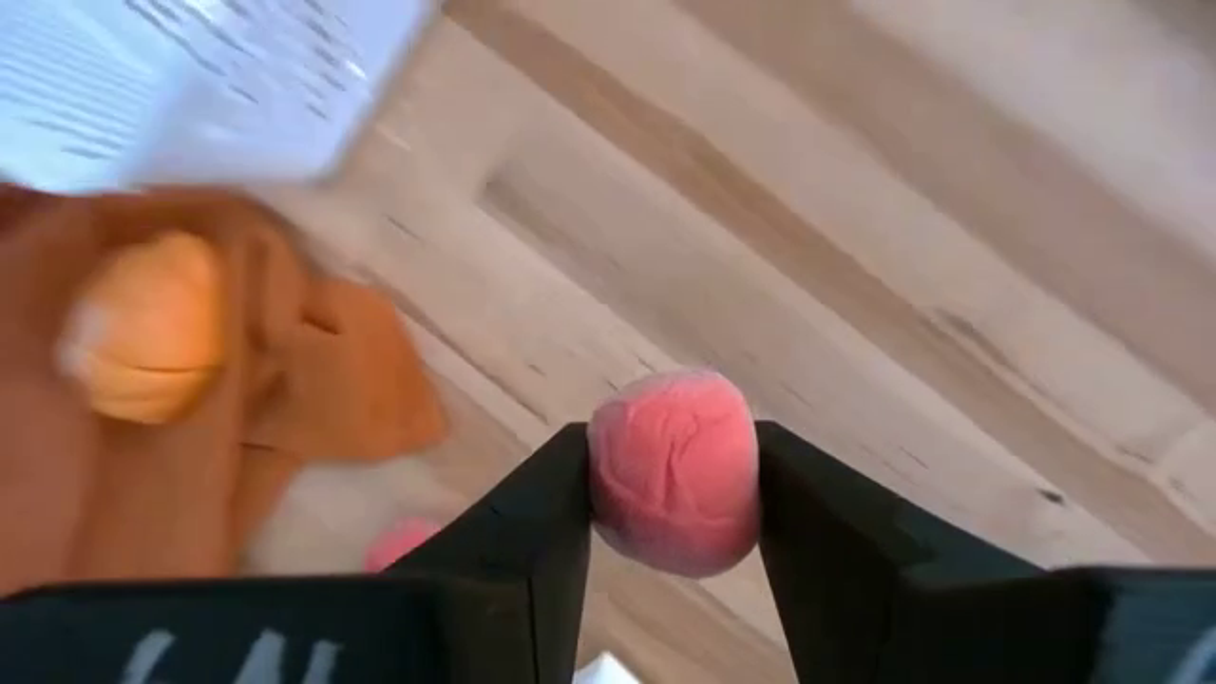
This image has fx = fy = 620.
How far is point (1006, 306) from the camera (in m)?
0.192
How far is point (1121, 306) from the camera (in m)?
0.188
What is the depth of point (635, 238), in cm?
20.5
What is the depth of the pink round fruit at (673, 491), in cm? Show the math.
Physical span ≈ 3.0 cm
Edges: (673, 373), (673, 572)
Span in pixels = 572 - 373 = 199 px
Depth = focal length · physical span / span in pixels = 620 · 3.0 / 199 = 9.3 cm
